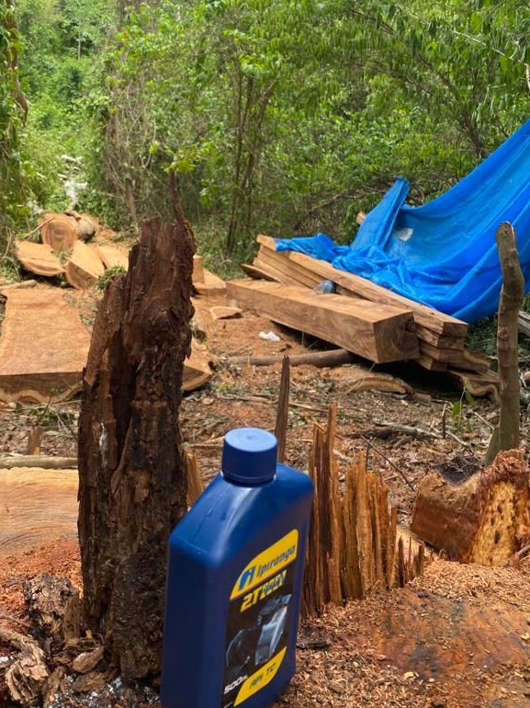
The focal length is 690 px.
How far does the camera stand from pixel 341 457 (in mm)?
3449

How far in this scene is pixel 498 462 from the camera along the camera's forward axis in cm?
167

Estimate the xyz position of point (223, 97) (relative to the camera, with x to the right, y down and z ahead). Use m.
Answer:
(-0.55, -3.38, 8.94)

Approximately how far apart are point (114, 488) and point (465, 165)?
6752 mm

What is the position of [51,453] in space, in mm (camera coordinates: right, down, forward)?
(-1046, 486, 3430)

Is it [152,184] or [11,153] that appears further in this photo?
[152,184]

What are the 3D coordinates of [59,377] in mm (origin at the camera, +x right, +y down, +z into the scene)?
(-1139, 127, 3843)

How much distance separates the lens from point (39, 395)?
3.86 metres

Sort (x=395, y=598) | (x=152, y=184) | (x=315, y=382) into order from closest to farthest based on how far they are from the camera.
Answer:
(x=395, y=598) → (x=315, y=382) → (x=152, y=184)

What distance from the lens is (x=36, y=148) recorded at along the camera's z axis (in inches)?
343

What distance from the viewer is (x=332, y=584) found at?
4.38 ft

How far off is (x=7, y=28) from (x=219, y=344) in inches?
175

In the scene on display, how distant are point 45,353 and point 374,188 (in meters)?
5.05

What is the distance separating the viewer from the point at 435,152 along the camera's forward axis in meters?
6.97

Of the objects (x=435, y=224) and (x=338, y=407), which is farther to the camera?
(x=435, y=224)

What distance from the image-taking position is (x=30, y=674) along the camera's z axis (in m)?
1.06

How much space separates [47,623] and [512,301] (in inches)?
57.4

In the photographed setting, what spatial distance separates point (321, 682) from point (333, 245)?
20.1 feet

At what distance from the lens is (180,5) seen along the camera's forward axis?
9.28 m

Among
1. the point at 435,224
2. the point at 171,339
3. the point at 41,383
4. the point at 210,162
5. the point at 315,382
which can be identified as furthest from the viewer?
the point at 210,162

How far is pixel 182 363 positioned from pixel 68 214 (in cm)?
870

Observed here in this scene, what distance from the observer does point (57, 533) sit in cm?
177

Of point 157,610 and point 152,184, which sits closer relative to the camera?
point 157,610
